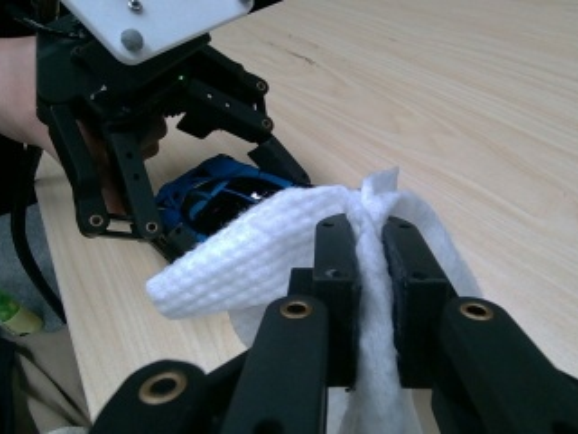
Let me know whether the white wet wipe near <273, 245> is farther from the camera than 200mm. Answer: no
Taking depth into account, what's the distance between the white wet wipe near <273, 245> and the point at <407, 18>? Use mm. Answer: Just about 397mm.
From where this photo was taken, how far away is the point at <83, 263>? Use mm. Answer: I'd say 247mm.
